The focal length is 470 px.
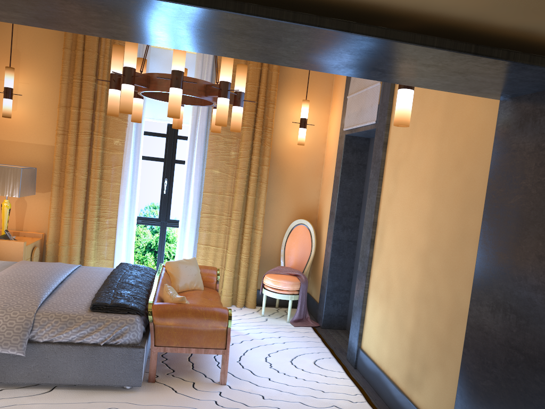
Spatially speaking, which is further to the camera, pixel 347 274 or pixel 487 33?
pixel 347 274

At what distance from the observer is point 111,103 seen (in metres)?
3.61

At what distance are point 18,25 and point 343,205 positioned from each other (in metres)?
4.09

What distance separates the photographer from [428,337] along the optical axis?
10.3ft

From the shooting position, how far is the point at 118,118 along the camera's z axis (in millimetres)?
5301

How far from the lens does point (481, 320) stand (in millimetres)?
2254

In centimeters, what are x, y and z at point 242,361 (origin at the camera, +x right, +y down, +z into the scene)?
(-26, 127, 408)

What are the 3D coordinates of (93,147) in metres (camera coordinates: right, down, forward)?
(-1.99, -0.75, 5.25)

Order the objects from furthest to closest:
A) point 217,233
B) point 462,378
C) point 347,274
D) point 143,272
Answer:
point 217,233, point 347,274, point 143,272, point 462,378

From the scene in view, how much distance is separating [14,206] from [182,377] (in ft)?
10.2

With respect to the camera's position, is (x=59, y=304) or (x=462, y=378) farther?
(x=59, y=304)

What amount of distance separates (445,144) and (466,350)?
4.63 ft

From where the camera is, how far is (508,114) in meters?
2.21

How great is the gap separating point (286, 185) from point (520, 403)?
164 inches

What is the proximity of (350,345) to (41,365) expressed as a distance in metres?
2.58

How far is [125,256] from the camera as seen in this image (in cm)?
556

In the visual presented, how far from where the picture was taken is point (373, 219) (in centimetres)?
413

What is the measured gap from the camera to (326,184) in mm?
5752

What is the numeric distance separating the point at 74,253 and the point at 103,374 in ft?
7.83

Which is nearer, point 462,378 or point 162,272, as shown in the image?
point 462,378

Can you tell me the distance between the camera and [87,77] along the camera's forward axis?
5.15 metres

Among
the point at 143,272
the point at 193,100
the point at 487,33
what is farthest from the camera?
the point at 143,272

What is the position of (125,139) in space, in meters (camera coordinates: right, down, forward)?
(-1.67, -0.85, 5.35)
